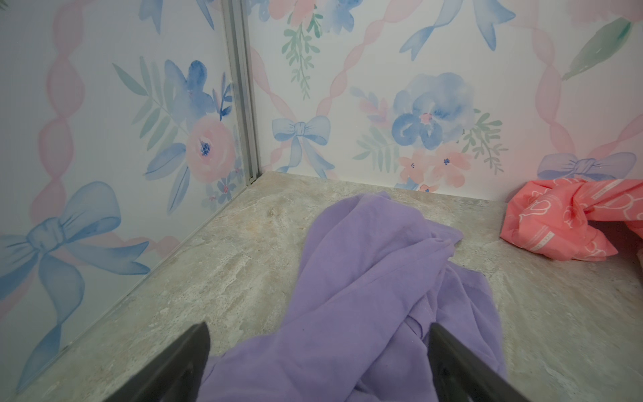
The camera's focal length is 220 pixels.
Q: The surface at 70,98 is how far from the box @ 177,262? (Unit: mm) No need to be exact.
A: I can't find the box in this picture.
